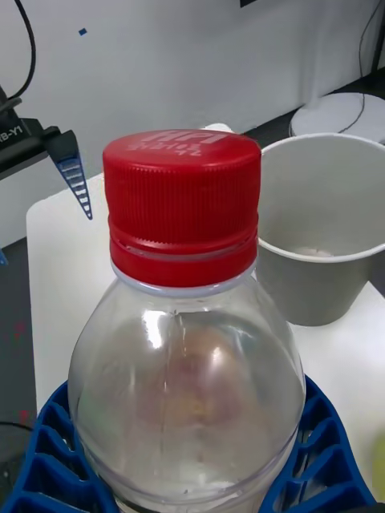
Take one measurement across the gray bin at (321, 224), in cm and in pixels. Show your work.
Physical size ≈ 28.4 cm
Edge pixels: (317, 325), (326, 133)
Apparent size = √((326 - 317)² + (325 - 133)²) = 192 px
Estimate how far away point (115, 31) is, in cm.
136.1
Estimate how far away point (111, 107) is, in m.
1.583
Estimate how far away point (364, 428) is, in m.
0.412
